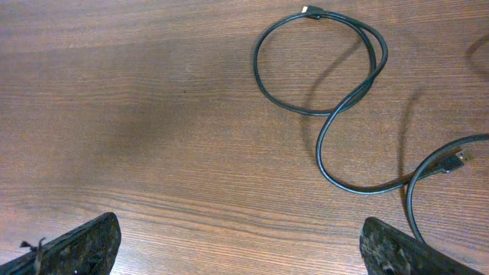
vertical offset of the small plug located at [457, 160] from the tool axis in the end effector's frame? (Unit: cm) 5.8 centimeters down
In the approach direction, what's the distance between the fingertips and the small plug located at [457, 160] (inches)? About 6.1 inches
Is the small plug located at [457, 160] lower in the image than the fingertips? No
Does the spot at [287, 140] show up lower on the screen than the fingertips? No
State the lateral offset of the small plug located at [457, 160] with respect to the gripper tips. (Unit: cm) 22.6 centimeters right
